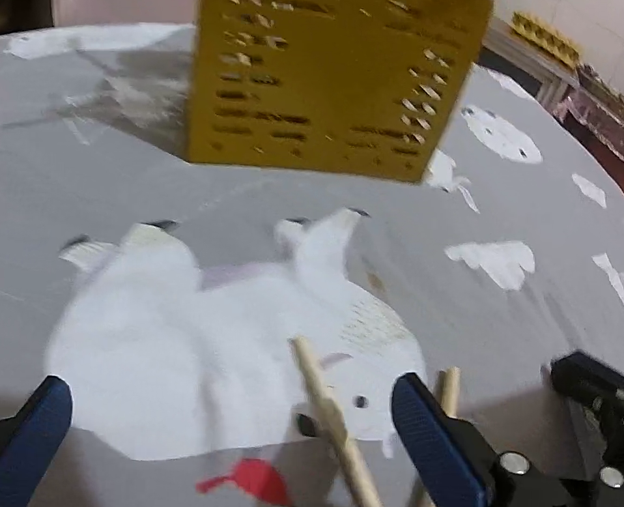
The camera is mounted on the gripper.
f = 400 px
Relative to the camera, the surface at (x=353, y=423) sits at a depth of 13.9 cm.
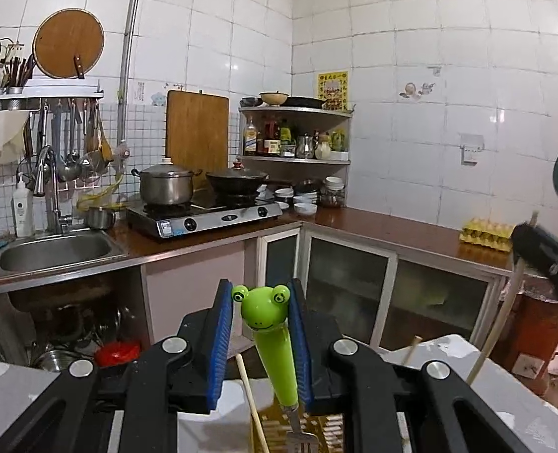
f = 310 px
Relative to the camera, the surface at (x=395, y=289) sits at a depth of 138.1 cm.
